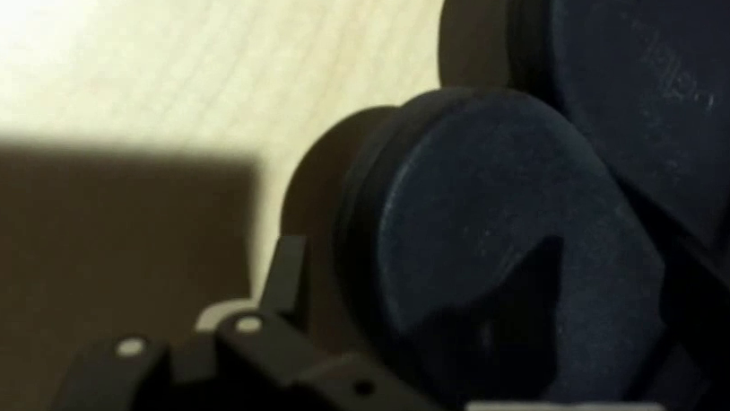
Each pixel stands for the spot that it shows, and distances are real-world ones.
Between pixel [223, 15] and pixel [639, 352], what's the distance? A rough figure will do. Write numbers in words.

One hundred sixty-six millimetres

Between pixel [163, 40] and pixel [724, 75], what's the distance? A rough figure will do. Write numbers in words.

One hundred eighty-nine millimetres

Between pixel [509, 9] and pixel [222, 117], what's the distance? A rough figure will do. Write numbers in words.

Ninety-two millimetres

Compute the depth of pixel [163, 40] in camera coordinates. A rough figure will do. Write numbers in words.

One hundred sixty-six millimetres

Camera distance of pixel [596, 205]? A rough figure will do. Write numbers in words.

One hundred ninety-five millimetres

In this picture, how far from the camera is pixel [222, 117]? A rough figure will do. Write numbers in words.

One hundred seventy-nine millimetres

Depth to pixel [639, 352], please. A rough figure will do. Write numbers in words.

Two hundred sixteen millimetres

